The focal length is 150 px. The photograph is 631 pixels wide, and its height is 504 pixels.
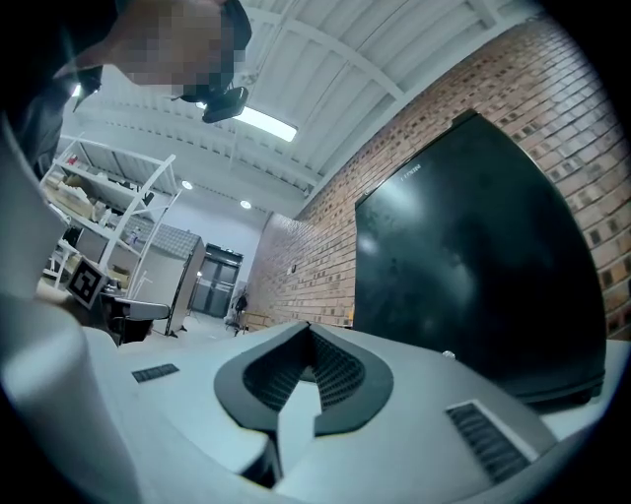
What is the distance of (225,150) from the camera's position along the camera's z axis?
1.890 metres

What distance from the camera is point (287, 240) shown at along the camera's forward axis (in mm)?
2523

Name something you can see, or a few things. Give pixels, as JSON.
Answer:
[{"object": "black panel", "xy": [474, 257]}]

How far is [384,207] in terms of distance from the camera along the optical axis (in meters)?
0.327

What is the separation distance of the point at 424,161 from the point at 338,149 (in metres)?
1.963

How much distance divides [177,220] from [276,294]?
215.75 inches

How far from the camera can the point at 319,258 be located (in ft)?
4.419

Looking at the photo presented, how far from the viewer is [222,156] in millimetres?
1962

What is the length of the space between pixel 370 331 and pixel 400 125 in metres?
1.435

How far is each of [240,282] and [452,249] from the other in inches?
232.98

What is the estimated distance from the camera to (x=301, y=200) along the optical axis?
245.1 centimetres

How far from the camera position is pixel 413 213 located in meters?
0.247

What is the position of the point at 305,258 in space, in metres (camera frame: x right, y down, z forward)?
(-0.102, 0.085, 1.625)

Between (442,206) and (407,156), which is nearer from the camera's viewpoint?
(442,206)

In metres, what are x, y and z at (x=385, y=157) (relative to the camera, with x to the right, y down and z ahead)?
(0.542, -0.711, 0.955)

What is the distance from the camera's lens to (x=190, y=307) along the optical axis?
14.178 feet

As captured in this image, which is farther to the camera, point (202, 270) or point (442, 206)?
point (202, 270)

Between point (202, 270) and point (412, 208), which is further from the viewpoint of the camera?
point (202, 270)
